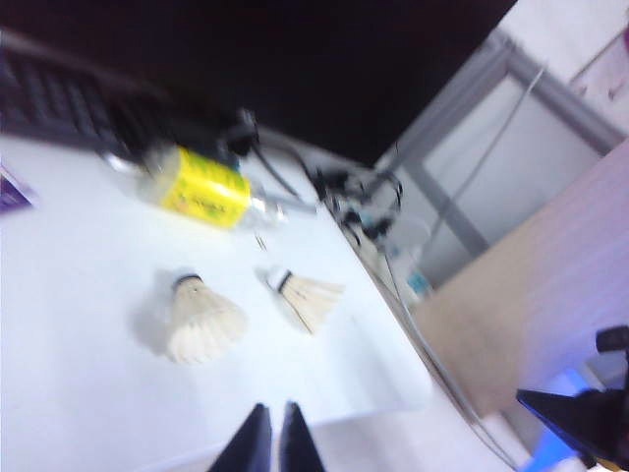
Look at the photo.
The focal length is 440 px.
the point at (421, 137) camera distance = 94 centimeters
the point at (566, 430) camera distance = 39 centimeters
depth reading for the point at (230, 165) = 54 centimeters
